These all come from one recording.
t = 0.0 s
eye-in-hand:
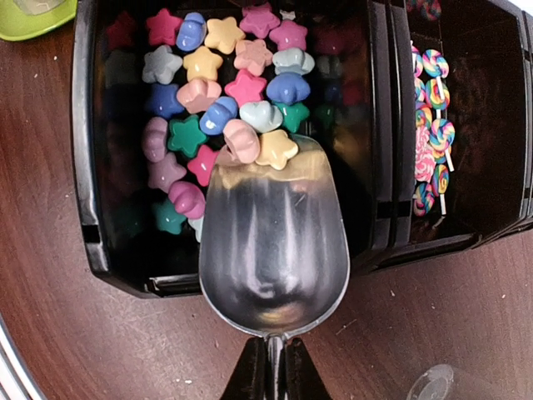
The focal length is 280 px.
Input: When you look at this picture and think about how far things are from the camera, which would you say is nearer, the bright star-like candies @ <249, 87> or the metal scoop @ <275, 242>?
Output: The metal scoop.
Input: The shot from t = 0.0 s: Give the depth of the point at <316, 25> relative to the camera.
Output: The point at <316, 25> sits about 5.4 in away.
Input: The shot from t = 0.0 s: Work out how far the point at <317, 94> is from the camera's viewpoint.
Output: I'd say 5.8 in.
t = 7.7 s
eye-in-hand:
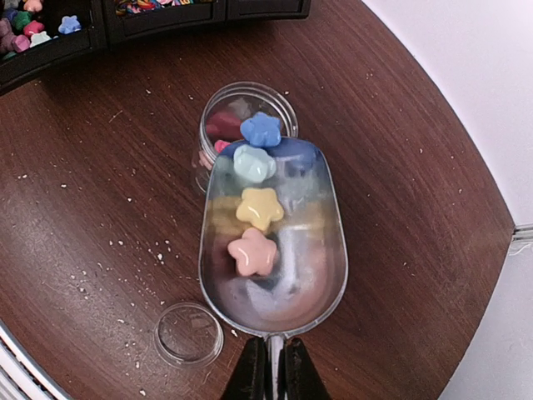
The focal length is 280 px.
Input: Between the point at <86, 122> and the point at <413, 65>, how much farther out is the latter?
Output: 7.2 in more distance.
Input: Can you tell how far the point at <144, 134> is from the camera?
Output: Around 10.3 in.
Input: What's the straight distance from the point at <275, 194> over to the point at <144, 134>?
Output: approx 7.7 in
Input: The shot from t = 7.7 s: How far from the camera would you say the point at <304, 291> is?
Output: Approximately 4.1 in.
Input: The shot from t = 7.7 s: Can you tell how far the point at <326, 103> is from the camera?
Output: Close to 13.3 in.
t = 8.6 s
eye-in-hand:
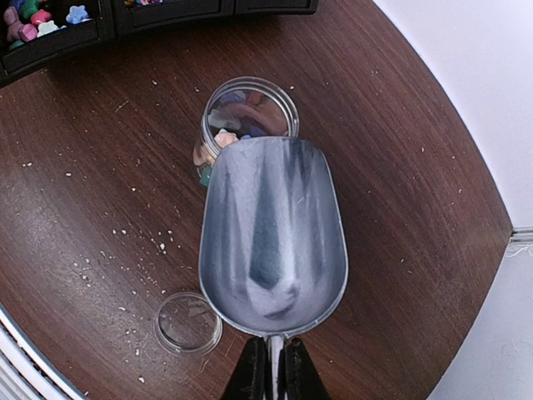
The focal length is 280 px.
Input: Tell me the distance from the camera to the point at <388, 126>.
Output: I'd estimate 14.5 in.
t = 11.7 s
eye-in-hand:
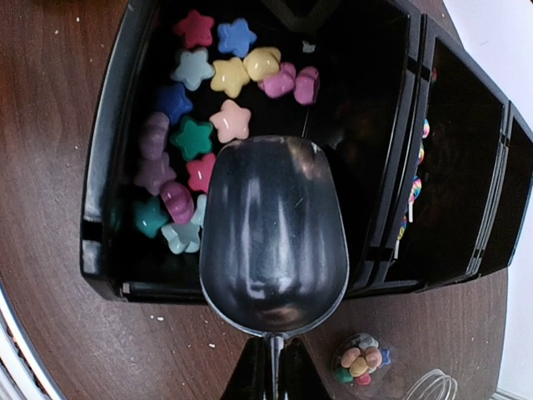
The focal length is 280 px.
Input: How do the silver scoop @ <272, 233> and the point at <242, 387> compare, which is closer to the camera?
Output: The nearer one is the point at <242, 387>.
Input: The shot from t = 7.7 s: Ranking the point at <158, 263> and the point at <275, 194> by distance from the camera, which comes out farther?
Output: It's the point at <158, 263>.
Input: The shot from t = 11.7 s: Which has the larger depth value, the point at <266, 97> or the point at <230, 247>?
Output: The point at <266, 97> is more distant.
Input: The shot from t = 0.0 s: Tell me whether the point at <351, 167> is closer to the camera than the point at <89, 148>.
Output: No
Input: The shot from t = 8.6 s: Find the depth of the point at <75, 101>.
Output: I'd say 9.4 in.
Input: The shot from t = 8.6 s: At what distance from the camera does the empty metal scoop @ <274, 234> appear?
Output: Estimated at 4.6 in.
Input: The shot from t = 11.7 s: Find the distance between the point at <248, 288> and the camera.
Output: About 3.6 in.
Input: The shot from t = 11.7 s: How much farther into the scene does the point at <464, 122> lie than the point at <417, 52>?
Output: Approximately 3.2 in.
